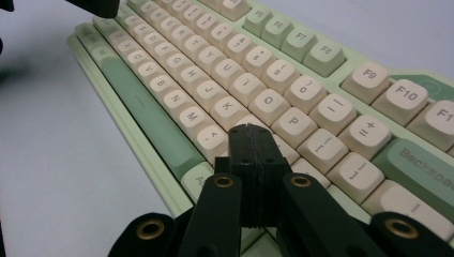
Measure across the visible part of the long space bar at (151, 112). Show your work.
True span ≈ 1.7 cm
Endpoints: (138, 123), (160, 106)
Span in the image = sqrt((160 - 138)^2 + (123 - 106)^2) = 28 px
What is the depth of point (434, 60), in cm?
16.4
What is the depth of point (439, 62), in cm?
16.2
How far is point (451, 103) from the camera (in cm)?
10.3
